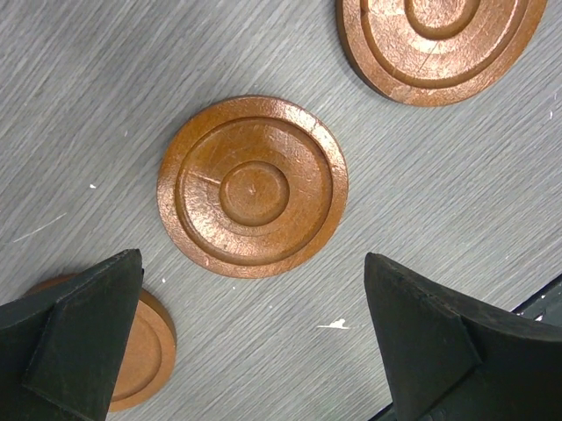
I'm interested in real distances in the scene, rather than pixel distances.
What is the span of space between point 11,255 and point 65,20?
13.7cm

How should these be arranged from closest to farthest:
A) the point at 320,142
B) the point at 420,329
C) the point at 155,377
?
the point at 420,329 < the point at 320,142 < the point at 155,377

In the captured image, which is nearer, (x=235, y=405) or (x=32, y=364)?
(x=32, y=364)

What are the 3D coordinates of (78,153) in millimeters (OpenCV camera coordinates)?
(-111, -31, 200)

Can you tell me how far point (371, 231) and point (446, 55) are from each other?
0.111 m

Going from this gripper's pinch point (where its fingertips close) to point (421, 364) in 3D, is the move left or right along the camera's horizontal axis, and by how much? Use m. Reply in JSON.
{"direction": "right", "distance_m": 0.048}

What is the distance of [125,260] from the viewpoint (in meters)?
0.129

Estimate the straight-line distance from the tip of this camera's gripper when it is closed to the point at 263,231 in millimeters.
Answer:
81

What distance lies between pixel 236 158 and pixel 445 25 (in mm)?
130

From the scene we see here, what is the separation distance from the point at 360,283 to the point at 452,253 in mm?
68

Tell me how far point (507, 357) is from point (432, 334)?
2.8 cm

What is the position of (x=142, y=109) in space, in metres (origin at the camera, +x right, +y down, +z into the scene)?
(-0.074, -0.054, 0.198)

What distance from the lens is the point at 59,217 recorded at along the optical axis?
0.212 metres

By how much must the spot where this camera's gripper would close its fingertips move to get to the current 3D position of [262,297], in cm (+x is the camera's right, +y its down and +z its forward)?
(-0.1, 4.1, 11.0)

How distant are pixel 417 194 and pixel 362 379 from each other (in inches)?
6.22

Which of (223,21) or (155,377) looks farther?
(155,377)

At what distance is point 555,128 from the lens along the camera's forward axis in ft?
0.811

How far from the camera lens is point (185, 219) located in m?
0.217

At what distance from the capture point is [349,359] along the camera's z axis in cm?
29.4

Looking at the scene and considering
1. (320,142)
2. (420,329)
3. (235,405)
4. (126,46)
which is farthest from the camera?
(235,405)

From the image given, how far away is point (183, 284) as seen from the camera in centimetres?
24.4

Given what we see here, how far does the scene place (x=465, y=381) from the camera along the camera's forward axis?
0.260 feet

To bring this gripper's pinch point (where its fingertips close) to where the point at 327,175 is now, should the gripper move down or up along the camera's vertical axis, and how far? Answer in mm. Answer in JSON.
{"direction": "up", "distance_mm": 39}

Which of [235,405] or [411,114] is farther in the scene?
[235,405]

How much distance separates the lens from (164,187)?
0.205m

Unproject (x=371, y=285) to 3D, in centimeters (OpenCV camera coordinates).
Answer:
(3.3, 2.8, 14.2)

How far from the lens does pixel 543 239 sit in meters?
0.280
